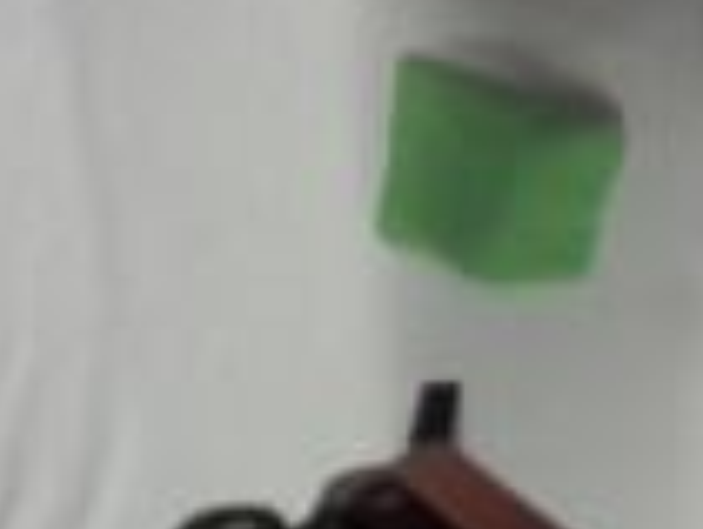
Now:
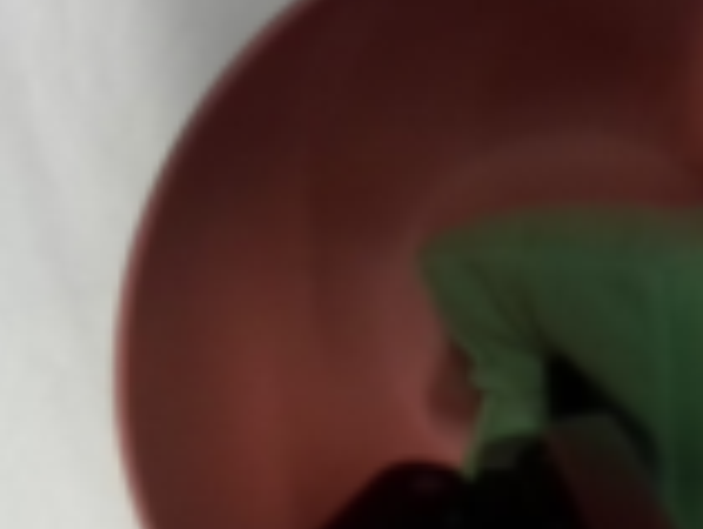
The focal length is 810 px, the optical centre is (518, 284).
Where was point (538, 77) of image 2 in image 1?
out of view
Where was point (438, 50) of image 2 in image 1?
out of view
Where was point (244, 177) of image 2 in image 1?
out of view
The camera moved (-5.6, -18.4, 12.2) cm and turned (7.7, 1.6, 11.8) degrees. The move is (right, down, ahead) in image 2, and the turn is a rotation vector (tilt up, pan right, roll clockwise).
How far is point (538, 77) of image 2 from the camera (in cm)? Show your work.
In image 1: out of view, so can't triangulate
Depth by eye ≈ 18.4 cm
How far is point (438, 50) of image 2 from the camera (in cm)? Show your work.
In image 1: out of view, so can't triangulate
Depth by eye ≈ 16.7 cm
